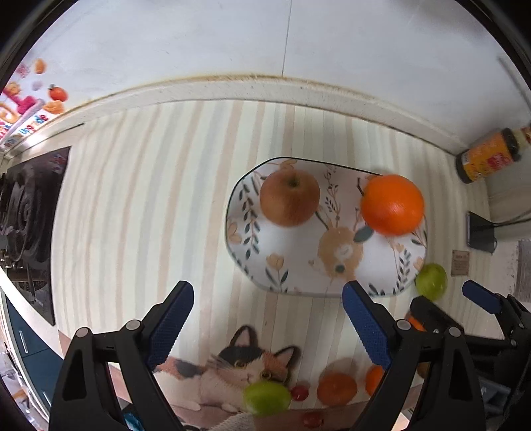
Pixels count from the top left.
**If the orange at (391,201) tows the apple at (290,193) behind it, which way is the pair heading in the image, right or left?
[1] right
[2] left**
1

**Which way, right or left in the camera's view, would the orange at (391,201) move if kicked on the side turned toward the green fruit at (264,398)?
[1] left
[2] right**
2

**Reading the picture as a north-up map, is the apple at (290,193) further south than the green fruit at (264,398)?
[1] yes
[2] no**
2

